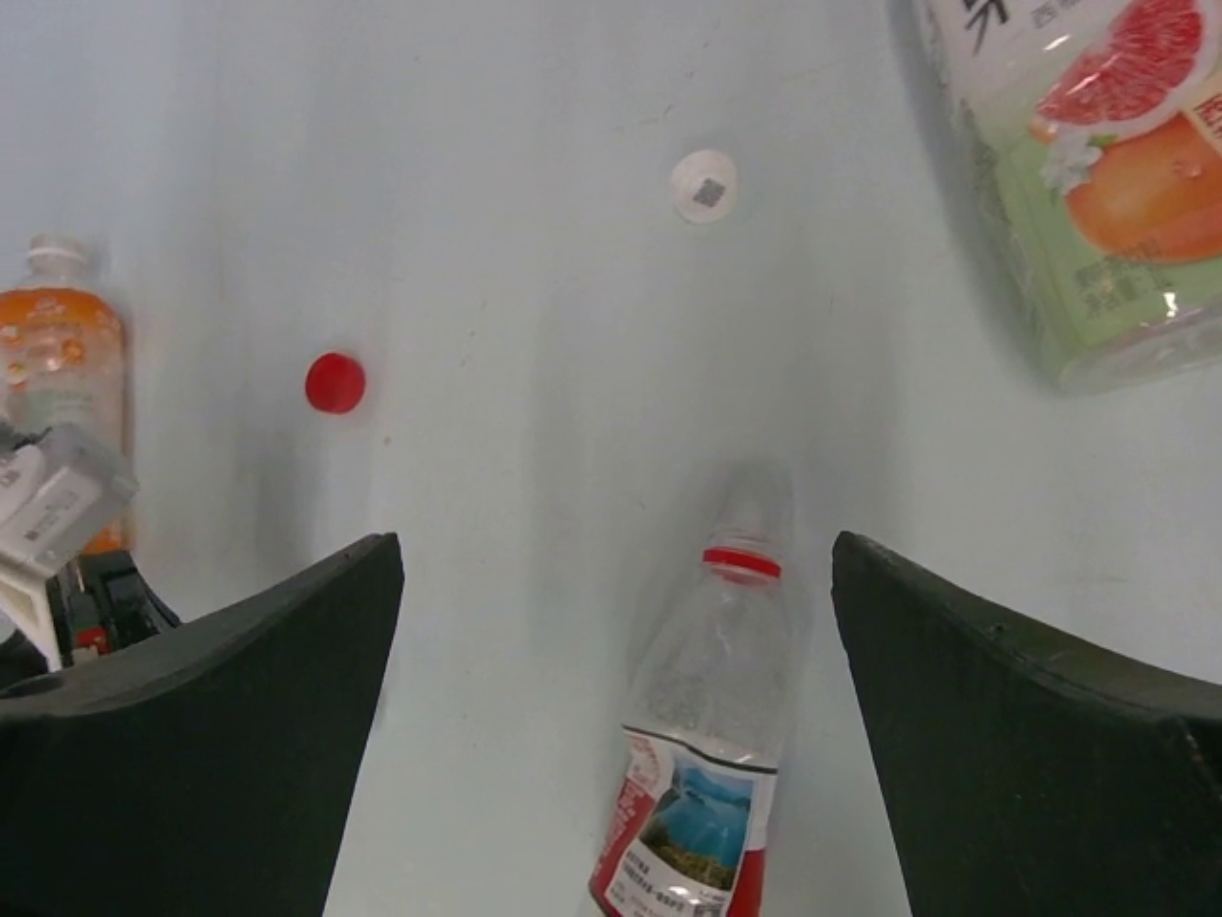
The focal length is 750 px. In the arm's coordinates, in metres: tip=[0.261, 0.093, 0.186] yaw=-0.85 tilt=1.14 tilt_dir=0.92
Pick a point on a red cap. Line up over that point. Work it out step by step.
Red cap: at (337, 377)
Spot straight below the gripper: (773, 580)
Error right in the picture ≈ -0.225 m
Error up in the picture ≈ 0.111 m
Picture right, in the arm's axes = (cos(yaw), sin(yaw)) = (cos(-0.85), sin(-0.85)) = (0.660, -0.751)
Picture up, in the arm's axes = (-sin(yaw), cos(yaw)) = (0.751, 0.660)
Move = error right × picture right + error up × picture up = -0.225 × (0.660, -0.751) + 0.111 × (0.751, 0.660) = (-0.065, 0.242) m
New position = tip + move = (0.261, 0.093) + (-0.065, 0.242) = (0.196, 0.335) m
Distance to move = √((-0.065)² + 0.242²) = 0.251 m
Lined up before moving (within 0.02 m)? 0.251 ≥ 0.02, so no
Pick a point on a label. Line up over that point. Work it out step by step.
Label: at (690, 822)
Spot straight below the gripper: (773, 580)
Error right in the picture ≈ -0.024 m
Error up in the picture ≈ -0.080 m
Picture right, in the arm's axes = (cos(yaw), sin(yaw)) = (cos(-0.85), sin(-0.85)) = (0.660, -0.751)
Picture up, in the arm's axes = (-sin(yaw), cos(yaw)) = (0.751, 0.660)
Move = error right × picture right + error up × picture up = -0.024 × (0.660, -0.751) + (-0.080) × (0.751, 0.660) = (-0.076, -0.035) m
New position = tip + move = (0.261, 0.093) + (-0.076, -0.035) = (0.185, 0.058) m
Distance to move = √((-0.076)² + (-0.035)²) = 0.084 m
Lined up before moving (within 0.02 m)? 0.084 ≥ 0.02, so no
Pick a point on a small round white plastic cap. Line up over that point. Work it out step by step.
Small round white plastic cap: at (701, 180)
Spot straight below the gripper: (773, 580)
Error right in the picture ≈ -0.027 m
Error up in the picture ≈ 0.180 m
Picture right, in the arm's axes = (cos(yaw), sin(yaw)) = (cos(-0.85), sin(-0.85)) = (0.660, -0.751)
Picture up, in the arm's axes = (-sin(yaw), cos(yaw)) = (0.751, 0.660)
Move = error right × picture right + error up × picture up = -0.027 × (0.660, -0.751) + 0.180 × (0.751, 0.660) = (0.117, 0.139) m
New position = tip + move = (0.261, 0.093) + (0.117, 0.139) = (0.378, 0.232) m
Distance to move = √(0.117² + 0.139²) = 0.182 m
Lined up before moving (within 0.02 m)? 0.182 ≥ 0.02, so no
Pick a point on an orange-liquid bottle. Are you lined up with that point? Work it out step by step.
Orange-liquid bottle: at (62, 335)
Spot straight below the gripper: (773, 580)
Error right in the picture ≈ -0.401 m
Error up in the picture ≈ 0.149 m
Picture right, in the arm's axes = (cos(yaw), sin(yaw)) = (cos(-0.85), sin(-0.85)) = (0.660, -0.751)
Picture up, in the arm's axes = (-sin(yaw), cos(yaw)) = (0.751, 0.660)
Move = error right × picture right + error up × picture up = -0.401 × (0.660, -0.751) + 0.149 × (0.751, 0.660) = (-0.153, 0.399) m
New position = tip + move = (0.261, 0.093) + (-0.153, 0.399) = (0.108, 0.492) m
Distance to move = √((-0.153)² + 0.399²) = 0.427 m
Lined up (within 0.02 m)? 0.427 ≥ 0.02, so no
